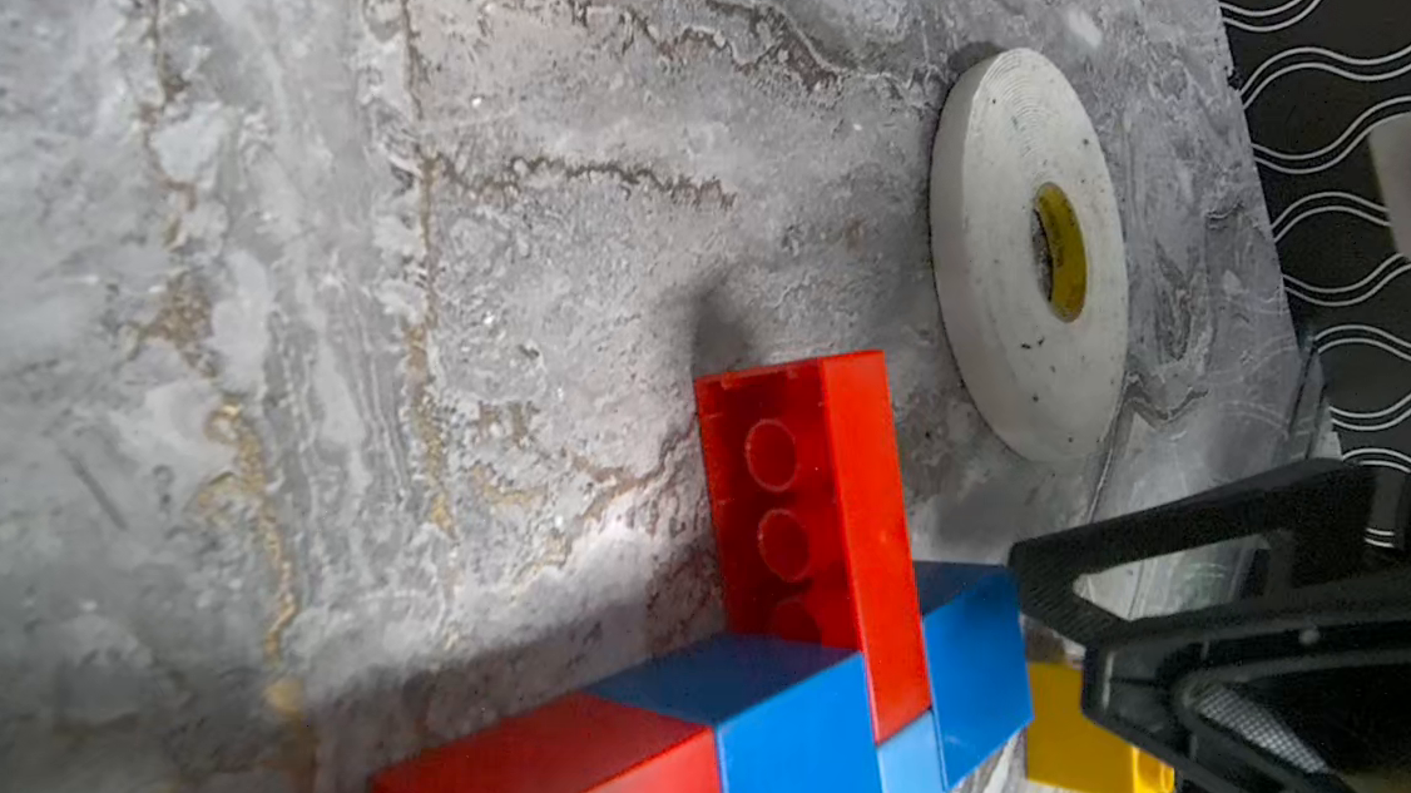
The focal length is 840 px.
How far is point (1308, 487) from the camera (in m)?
0.188
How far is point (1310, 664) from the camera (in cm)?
13.7
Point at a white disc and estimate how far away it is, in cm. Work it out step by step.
Pixel: (1026, 224)
Endpoints: (1011, 51), (1045, 460)
Size in the image = √((1045 − 1011)² + (460 − 51)²) = 410 px
Physical size ≈ 11.7 cm
Distance = focal length × physical size / size in the image = 840 × 11.7 / 410 = 24.0 cm
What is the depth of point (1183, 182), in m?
0.387
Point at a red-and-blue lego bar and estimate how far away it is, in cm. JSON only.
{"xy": [792, 735], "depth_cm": 13.1}
